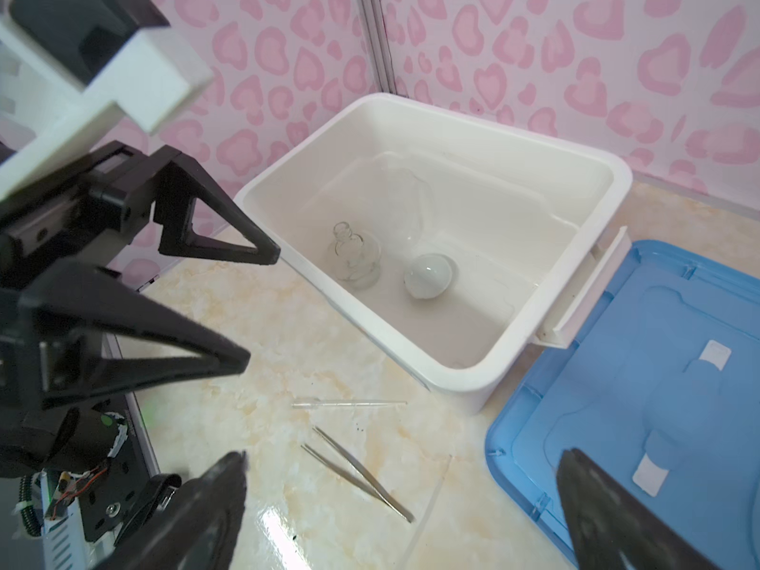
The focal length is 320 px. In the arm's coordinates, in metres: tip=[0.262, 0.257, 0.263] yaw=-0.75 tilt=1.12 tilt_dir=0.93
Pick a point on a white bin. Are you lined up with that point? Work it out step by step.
White bin: pixel (506, 198)
Where the gripper would land if it went straight down: (458, 515)
Error right in the image ≈ 0.092 m
Error up in the image ≈ 0.269 m
Image right, in the arm's axes = (cos(yaw), sin(yaw)) = (cos(-0.75), sin(-0.75)) = (0.732, -0.682)
Image up, in the arm's axes = (-sin(yaw), cos(yaw)) = (0.682, 0.732)
Move = error right × image right + error up × image up = 0.092 × (0.732, -0.682) + 0.269 × (0.682, 0.732) = (0.251, 0.134) m
Goal = tip + move = (0.262, 0.257) + (0.251, 0.134) = (0.513, 0.391) m
Length of the move = √(0.251² + 0.134²) = 0.285 m
Lined up (within 0.02 m)? 0.285 ≥ 0.02, so no
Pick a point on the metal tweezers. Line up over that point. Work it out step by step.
Metal tweezers: pixel (370, 488)
Where the gripper would land if it went straight down: (458, 515)
Error right in the image ≈ -0.086 m
Error up in the image ≈ 0.023 m
Image right, in the arm's axes = (cos(yaw), sin(yaw)) = (cos(-0.75), sin(-0.75)) = (0.732, -0.682)
Image up, in the arm's axes = (-sin(yaw), cos(yaw)) = (0.682, 0.732)
Move = error right × image right + error up × image up = -0.086 × (0.732, -0.682) + 0.023 × (0.682, 0.732) = (-0.047, 0.075) m
Goal = tip + move = (0.262, 0.257) + (-0.047, 0.075) = (0.215, 0.332) m
Length of the move = √((-0.047)² + 0.075²) = 0.089 m
Lined up before the move (within 0.02 m)? 0.089 ≥ 0.02, so no
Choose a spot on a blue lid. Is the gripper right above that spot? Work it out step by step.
Blue lid: pixel (740, 416)
Where the gripper would land if it went straight down: (458, 515)
Error right in the image ≈ 0.261 m
Error up in the image ≈ 0.063 m
Image right, in the arm's axes = (cos(yaw), sin(yaw)) = (cos(-0.75), sin(-0.75)) = (0.732, -0.682)
Image up, in the arm's axes = (-sin(yaw), cos(yaw)) = (0.682, 0.732)
Move = error right × image right + error up × image up = 0.261 × (0.732, -0.682) + 0.063 × (0.682, 0.732) = (0.234, -0.132) m
Goal = tip + move = (0.262, 0.257) + (0.234, -0.132) = (0.496, 0.125) m
Length of the move = √(0.234² + (-0.132)²) = 0.269 m
Lined up (within 0.02 m)? 0.269 ≥ 0.02, so no
